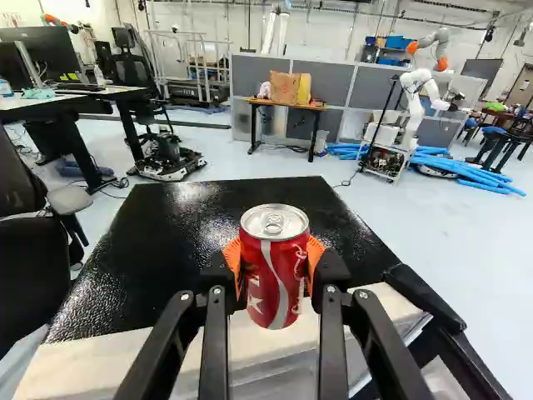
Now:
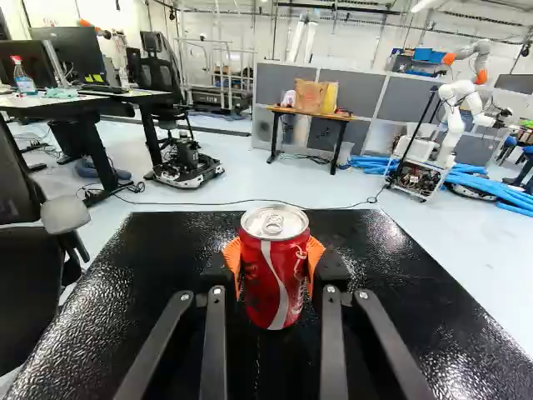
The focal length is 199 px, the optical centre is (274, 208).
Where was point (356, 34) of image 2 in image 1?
[330, 23]
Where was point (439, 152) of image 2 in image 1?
[403, 136]
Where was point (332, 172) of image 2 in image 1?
[310, 160]
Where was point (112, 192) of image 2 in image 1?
[97, 189]
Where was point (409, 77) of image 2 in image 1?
[375, 67]
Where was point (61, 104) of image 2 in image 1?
[41, 105]
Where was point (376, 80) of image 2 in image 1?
[346, 70]
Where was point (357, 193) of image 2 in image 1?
[333, 178]
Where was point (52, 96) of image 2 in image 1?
[31, 97]
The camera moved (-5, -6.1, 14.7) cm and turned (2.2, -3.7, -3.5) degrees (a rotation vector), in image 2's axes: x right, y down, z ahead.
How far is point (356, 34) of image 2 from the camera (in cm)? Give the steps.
Match in image 1: (330, 23)
Lens distortion: small
Corrected for the turn = (330, 23) rotated by (-2.2, 3.7, 3.5) degrees = (353, 37)
Disparity in x = 353 - 356 = -3 px, too small to triangulate
Depth: about 558.9 cm
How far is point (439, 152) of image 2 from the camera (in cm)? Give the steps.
Match in image 1: (403, 136)
Lens distortion: small
Corrected for the turn = (403, 136) rotated by (-2.2, 3.7, 3.5) degrees = (424, 150)
Disparity in x = 424 - 439 = -15 px
Pixels from centre = 424 - 274 = 150 px
Depth = (focal length * move right - pixels from centre * move ahead) / disparity = (199 * (-5) - 150 * 14.7) / (-15) = (-995 - 2205) / (-15) = -3200 / (-15) = 213.3 cm
